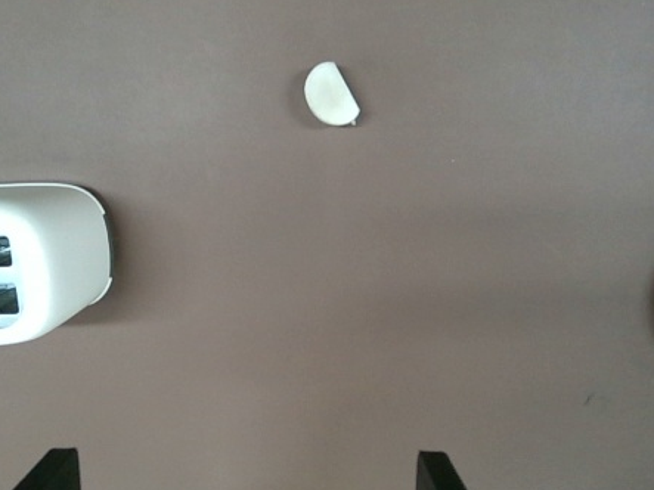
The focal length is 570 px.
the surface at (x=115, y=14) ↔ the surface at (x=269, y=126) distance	194 millimetres
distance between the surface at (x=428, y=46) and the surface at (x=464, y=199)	162 millimetres
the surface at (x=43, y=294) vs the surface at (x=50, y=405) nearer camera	the surface at (x=43, y=294)
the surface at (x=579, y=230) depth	635 millimetres
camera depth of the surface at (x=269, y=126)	605 millimetres
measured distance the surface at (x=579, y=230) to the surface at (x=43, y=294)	541 millimetres
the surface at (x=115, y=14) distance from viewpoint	580 millimetres
